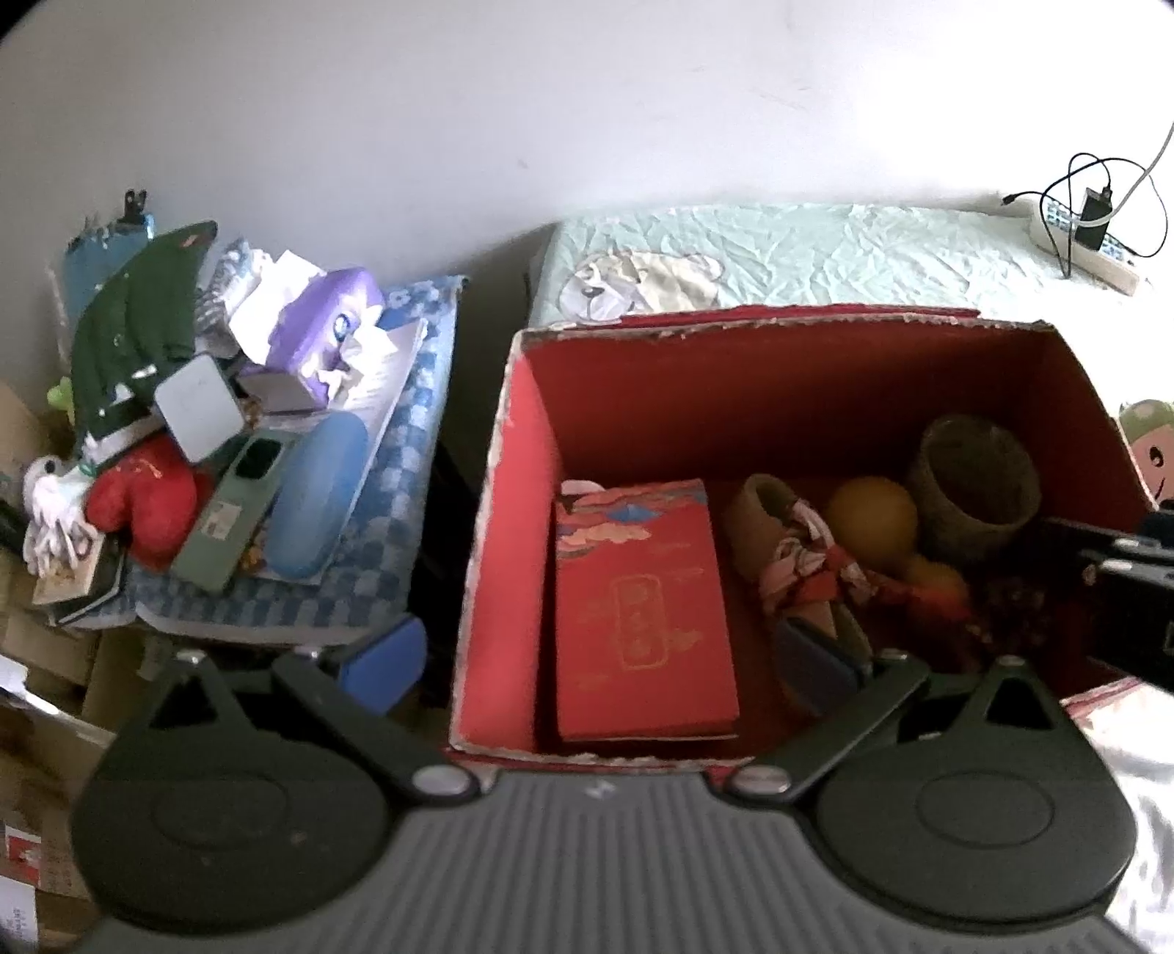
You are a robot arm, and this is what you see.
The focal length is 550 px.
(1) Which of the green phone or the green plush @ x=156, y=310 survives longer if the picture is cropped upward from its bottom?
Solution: the green plush
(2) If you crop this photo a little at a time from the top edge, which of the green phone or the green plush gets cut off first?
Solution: the green plush
